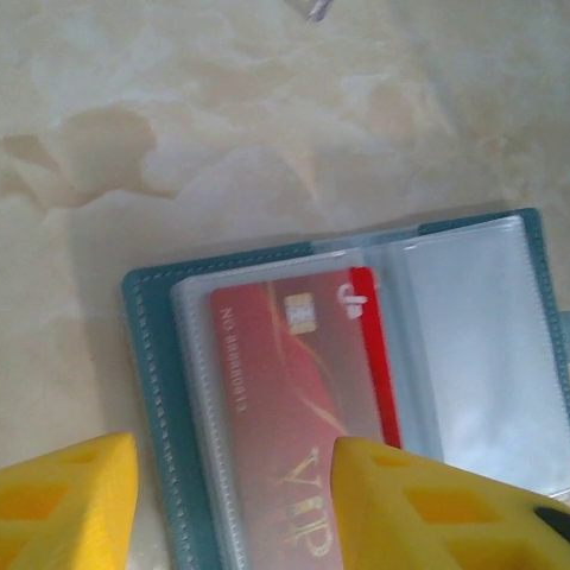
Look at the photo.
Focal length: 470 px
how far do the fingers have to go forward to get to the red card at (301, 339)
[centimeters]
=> 4.2 cm
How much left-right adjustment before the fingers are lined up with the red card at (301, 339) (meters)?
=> Right by 0.018 m
